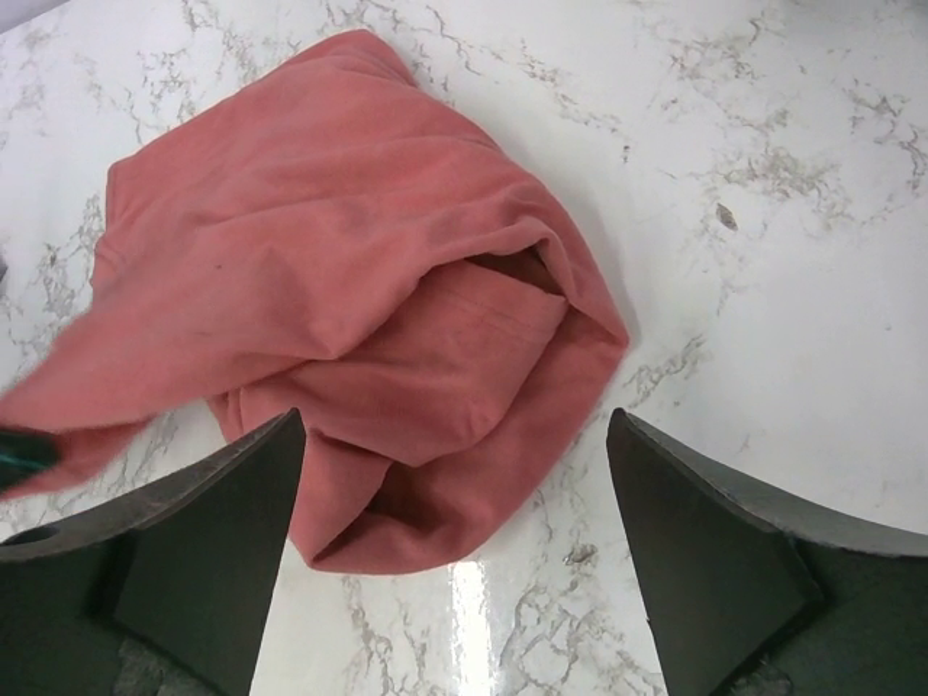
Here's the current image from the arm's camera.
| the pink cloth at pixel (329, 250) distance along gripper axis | 0.105 m. |
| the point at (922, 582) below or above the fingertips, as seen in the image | Below. |
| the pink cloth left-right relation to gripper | Left. |
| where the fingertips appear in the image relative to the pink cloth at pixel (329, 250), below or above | Below. |
